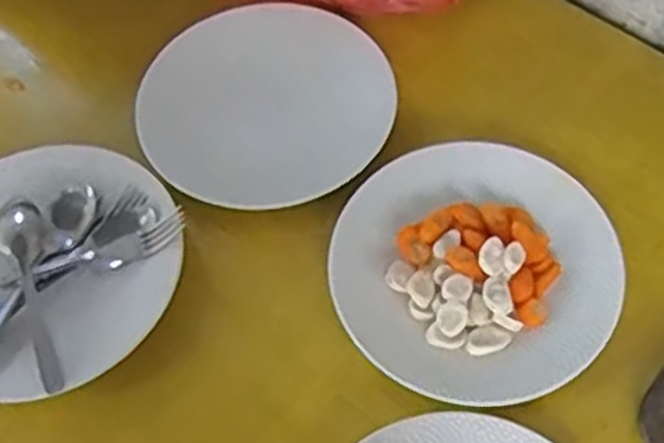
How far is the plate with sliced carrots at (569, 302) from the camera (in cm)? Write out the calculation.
Edges: (327, 274), (625, 274)
Real size ≈ 21.7 cm
Size in the image = 625 − 327 = 298 px
Focal length ≈ 870 px
Distance = focal length × real size / size in the image = 870 × 21.7 / 298 = 63.4 cm
